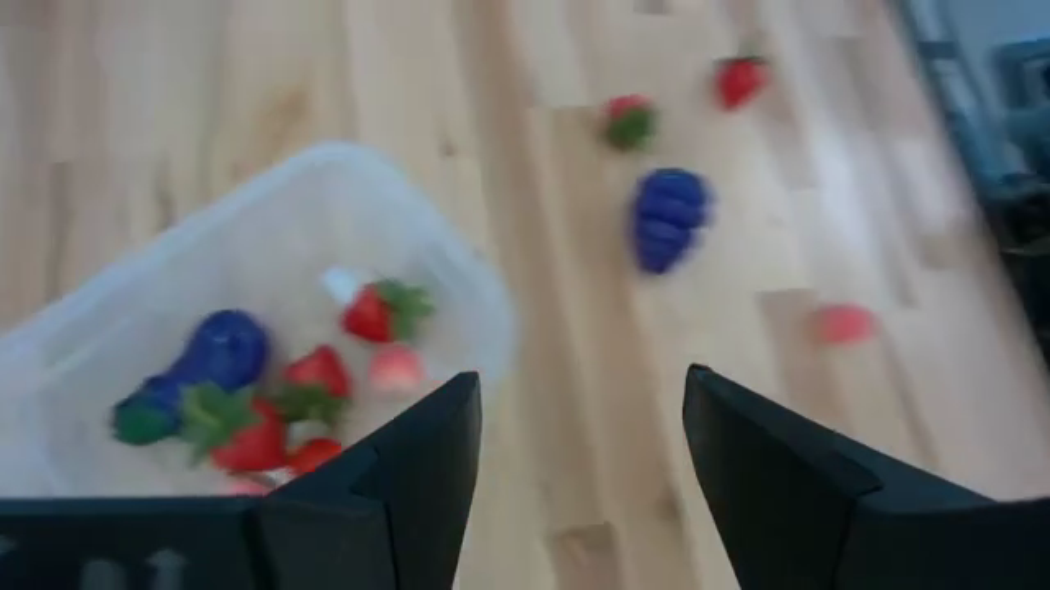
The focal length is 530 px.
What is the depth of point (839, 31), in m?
0.46
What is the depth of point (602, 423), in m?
0.31
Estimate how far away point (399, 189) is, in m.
0.23
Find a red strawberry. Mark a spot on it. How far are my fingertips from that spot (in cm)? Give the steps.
Where the fingertips would meet: pixel (579, 393), depth ≈ 11.0 cm
Red strawberry: pixel (742, 79), depth ≈ 38.1 cm
Forward = object depth − fingertip depth = 38.1 − 11.0 = 27.1 cm
Right of the fingertips ≈ 14.3 cm
Down from the fingertips ≈ -17.9 cm
Straight-line distance = √(forward² + right² + down²) = √(27.1² + 14.3² + (-17.9)²) = 35.5 cm
